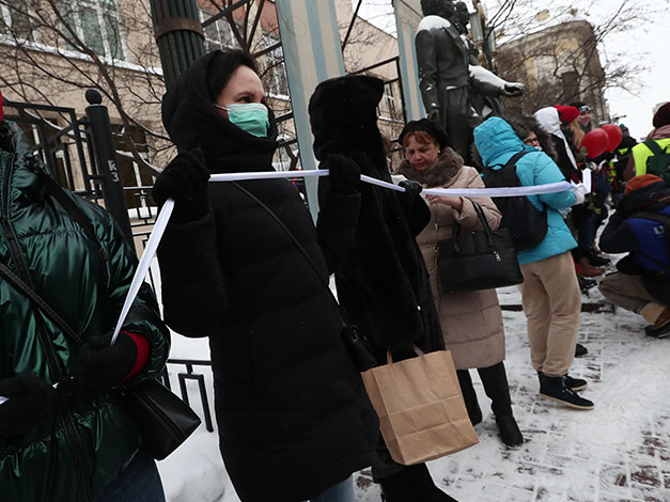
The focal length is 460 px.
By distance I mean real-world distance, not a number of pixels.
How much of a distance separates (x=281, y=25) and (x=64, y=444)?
2.96 m

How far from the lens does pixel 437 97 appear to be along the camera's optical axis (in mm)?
5486

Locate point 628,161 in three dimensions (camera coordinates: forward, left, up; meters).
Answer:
(8.23, -4.87, 1.50)

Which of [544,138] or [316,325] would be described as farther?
[544,138]

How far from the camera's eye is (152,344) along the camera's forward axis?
4.00 ft

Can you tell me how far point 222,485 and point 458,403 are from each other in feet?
4.78

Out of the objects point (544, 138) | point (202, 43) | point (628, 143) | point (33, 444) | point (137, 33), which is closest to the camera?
point (33, 444)

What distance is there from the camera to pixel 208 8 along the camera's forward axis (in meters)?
10.1

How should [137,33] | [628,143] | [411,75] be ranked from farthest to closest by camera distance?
[628,143], [137,33], [411,75]

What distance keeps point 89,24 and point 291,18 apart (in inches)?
258

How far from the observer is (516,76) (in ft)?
51.4

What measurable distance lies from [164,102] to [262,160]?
43cm

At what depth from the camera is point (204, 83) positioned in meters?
1.45

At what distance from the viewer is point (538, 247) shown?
3.44 meters

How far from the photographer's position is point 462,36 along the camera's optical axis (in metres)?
5.69

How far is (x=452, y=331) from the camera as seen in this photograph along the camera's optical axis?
3034mm

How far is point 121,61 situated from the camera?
8299 millimetres

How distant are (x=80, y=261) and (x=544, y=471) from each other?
113 inches

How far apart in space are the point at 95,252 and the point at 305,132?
88.6 inches

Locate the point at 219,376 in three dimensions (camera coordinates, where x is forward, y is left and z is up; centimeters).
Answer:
(152, 40, -43)

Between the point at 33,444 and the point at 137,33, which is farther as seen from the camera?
the point at 137,33

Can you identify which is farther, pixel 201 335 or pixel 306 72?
pixel 306 72

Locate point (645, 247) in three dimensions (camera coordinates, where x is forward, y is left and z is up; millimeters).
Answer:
(4551, -2836, 36)
